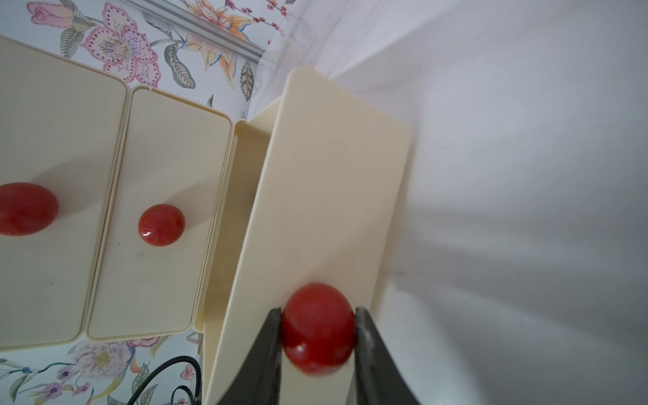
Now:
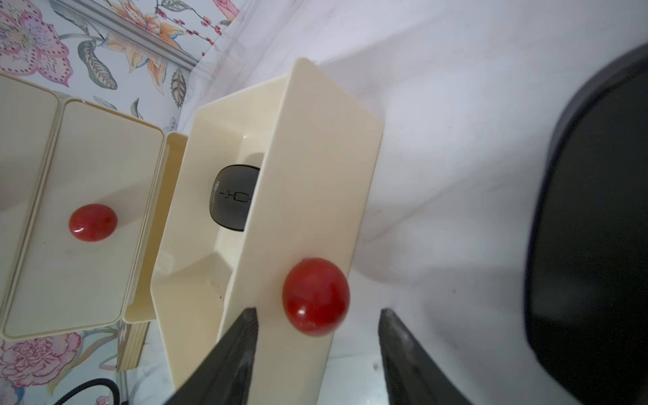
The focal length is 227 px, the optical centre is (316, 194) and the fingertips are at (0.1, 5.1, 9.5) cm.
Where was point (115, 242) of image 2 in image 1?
[184, 246]
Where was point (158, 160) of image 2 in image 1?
[226, 153]
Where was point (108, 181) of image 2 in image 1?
[178, 177]
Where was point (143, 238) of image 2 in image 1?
[212, 242]
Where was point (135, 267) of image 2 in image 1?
[204, 274]
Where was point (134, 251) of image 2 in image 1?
[203, 256]
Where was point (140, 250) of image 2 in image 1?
[209, 256]
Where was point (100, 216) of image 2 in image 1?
[166, 219]
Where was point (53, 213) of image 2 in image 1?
[126, 212]
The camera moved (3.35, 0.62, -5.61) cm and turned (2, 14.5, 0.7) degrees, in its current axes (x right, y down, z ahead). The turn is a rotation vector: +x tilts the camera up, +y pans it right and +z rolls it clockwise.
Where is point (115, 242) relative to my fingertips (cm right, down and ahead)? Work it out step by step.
In image 1: (184, 246)
Lens distortion: small
Without the rotation = (184, 246) rotated by (-2, -14.5, -0.7) degrees = (90, 269)
Shift in y = 269 - 242 = 27 px
Pixels from centre = 269 - 194 = 75 px
Depth = (focal length * move down - pixels from centre * move ahead) / shift = (227 * 0.62 - 75 * (-5.61)) / 27 = (140.74 - (-420.75)) / 27 = 561.49 / 27 = 20.8 cm
Right of the camera ~ -18.4 cm
Down from the camera ~ 4.1 cm
From the fingertips = (right, down, depth) - fingertips = (-18.4, 4.1, 20.8) - (0.1, 5.1, 9.5) = (-18.5, -1.0, 11.3) cm
Between the fingers? no
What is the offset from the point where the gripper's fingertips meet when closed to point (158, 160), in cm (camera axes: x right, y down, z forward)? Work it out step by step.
In image 1: (226, 153)
Lens distortion: small
Without the rotation = (226, 153) rotated by (-2, -14.5, -0.7) degrees = (151, 157)
Shift in x = 151 - 158 = -7 px, too small to triangulate
Estimated depth ~ 23.0 cm
Right of the camera ~ -16.0 cm
Down from the camera ~ -3.2 cm
From the fingertips = (right, down, depth) - fingertips = (-16.0, -3.2, 23.0) - (0.1, 5.1, 9.5) = (-16.1, -8.3, 13.5) cm
Between the fingers? no
